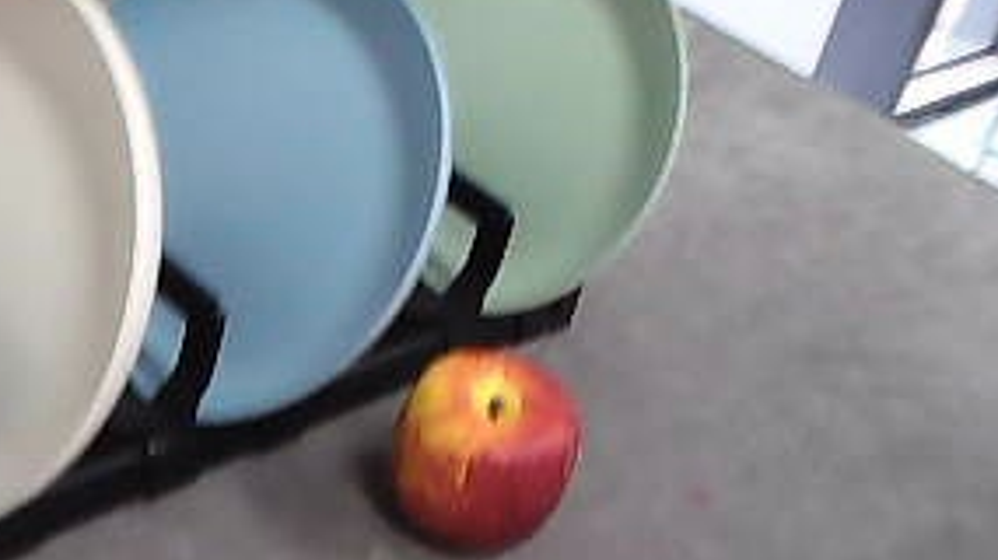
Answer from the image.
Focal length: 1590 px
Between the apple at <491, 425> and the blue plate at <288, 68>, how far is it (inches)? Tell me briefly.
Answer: The blue plate at <288, 68> and the apple at <491, 425> sit about 6.8in from each other.
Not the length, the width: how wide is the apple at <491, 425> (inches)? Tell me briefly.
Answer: A grasp on the apple at <491, 425> requires a jaw opening of about 2.7in.
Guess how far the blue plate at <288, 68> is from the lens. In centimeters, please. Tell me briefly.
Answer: The blue plate at <288, 68> has a depth from the camera of 64.8cm.
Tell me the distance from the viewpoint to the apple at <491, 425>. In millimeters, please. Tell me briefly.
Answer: In this image, the depth of the apple at <491, 425> is roughly 595mm.
